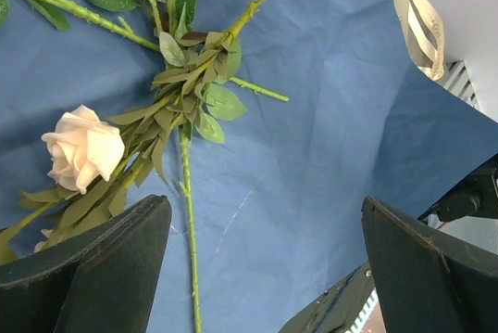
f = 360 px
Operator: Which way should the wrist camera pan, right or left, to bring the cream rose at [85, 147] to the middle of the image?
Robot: left
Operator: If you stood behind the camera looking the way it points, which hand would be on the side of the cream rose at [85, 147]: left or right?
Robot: left
